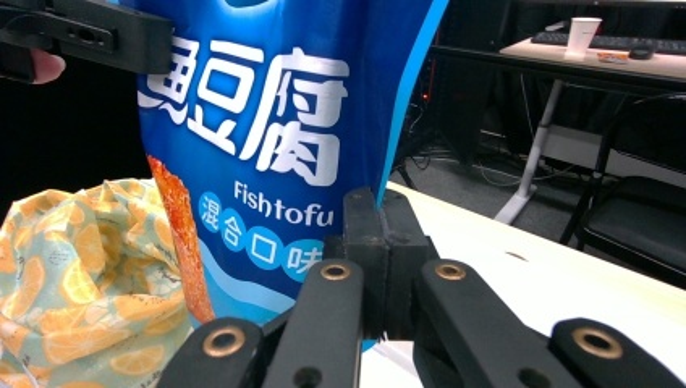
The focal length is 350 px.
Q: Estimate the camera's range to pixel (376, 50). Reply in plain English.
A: Close to 90 mm.
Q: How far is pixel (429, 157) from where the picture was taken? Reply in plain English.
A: I'd estimate 2075 mm.
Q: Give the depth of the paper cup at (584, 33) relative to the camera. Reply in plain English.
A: That's 1064 mm.
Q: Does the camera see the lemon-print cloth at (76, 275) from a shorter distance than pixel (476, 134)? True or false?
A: true
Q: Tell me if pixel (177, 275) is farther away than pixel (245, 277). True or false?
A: true
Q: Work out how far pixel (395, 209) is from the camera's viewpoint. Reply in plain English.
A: Roughly 97 mm from the viewpoint.
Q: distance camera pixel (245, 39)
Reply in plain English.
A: I'd say 126 mm.
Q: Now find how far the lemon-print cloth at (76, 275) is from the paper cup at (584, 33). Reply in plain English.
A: roughly 1354 mm
